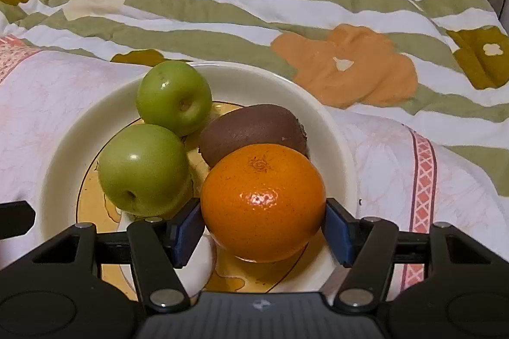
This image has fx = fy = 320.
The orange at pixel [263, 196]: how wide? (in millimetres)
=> ~51 mm
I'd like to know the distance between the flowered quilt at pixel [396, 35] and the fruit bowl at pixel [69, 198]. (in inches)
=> ~24.5 in
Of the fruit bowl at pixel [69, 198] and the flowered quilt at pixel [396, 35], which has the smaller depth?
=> the fruit bowl
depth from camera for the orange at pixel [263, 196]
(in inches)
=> ~4.6 in
